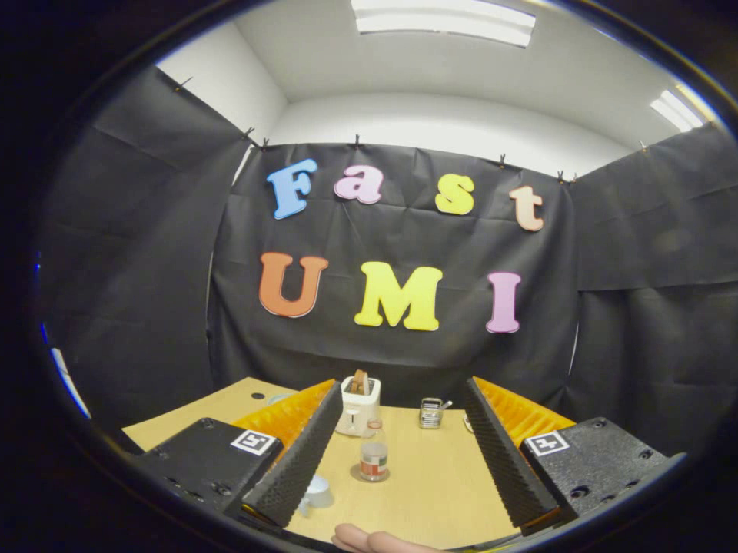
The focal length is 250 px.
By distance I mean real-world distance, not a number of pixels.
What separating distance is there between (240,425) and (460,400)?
1.064 m

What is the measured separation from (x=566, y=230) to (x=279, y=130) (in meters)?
1.894

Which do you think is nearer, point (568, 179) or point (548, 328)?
point (548, 328)

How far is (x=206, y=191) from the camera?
954 millimetres

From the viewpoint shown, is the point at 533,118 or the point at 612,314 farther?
the point at 533,118

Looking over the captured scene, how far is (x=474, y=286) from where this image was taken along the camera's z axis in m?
0.987

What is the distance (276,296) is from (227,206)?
618 mm

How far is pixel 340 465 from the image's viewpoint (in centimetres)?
44.4

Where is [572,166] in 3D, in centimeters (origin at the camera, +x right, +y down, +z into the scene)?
(126.1, -85.4, 107.0)

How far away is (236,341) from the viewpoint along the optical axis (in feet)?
3.384

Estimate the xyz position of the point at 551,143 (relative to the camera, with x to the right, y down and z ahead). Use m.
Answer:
(1.174, -1.073, 1.129)

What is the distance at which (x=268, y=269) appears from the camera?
1.080 m

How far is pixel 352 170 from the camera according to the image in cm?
116.0

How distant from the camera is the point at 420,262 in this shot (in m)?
1.038

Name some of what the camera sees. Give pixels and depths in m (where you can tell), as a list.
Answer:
- small metal rack (431, 413): 0.682 m
- white toaster (359, 405): 0.610 m
- pale cup (316, 491)
- bottle (373, 453): 0.383 m
- light wooden table (436, 484)

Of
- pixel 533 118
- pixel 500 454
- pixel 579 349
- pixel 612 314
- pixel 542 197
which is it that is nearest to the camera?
pixel 500 454

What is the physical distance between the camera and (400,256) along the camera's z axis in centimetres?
104.8

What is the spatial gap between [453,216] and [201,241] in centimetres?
118.2
